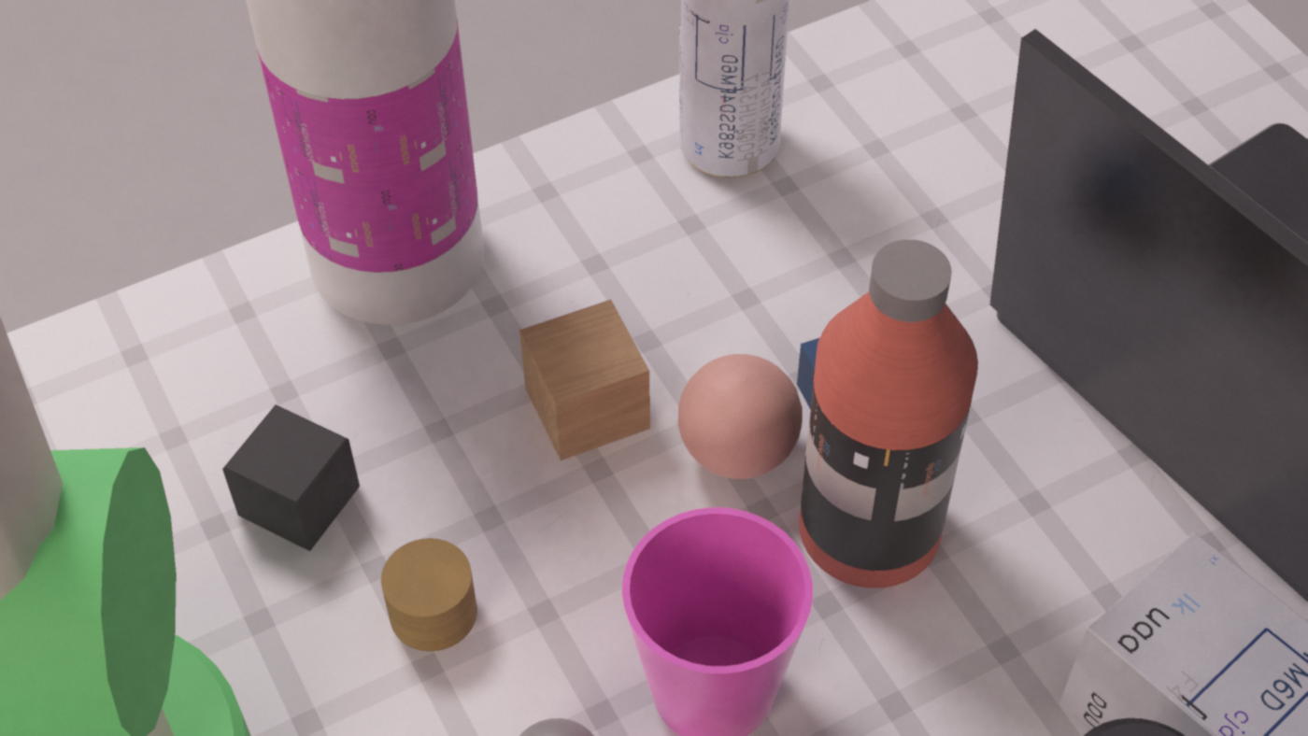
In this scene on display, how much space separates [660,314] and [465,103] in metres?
0.145

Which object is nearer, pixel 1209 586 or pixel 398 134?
pixel 1209 586

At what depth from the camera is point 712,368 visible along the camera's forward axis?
2.760ft

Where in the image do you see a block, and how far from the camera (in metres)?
(586,379), 0.846 metres

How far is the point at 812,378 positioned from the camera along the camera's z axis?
2.864ft

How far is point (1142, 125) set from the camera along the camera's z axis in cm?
73.1

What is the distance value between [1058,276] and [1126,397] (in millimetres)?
65

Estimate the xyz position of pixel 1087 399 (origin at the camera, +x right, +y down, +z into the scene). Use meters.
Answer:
(0.205, 0.015, 0.889)

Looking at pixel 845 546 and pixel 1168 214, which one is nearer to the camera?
pixel 1168 214

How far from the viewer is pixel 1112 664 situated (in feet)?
2.445

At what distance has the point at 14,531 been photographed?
0.583 meters

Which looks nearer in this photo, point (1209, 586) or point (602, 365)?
point (1209, 586)

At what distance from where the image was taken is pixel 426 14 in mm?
785

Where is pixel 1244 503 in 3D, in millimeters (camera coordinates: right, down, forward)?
(258, 59, 822)

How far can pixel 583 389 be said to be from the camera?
0.842 m

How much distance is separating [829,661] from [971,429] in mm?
143

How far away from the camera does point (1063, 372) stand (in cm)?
89.3

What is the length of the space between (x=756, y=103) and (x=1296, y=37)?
163.4 centimetres

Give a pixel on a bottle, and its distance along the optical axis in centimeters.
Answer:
(887, 422), 73.2 centimeters
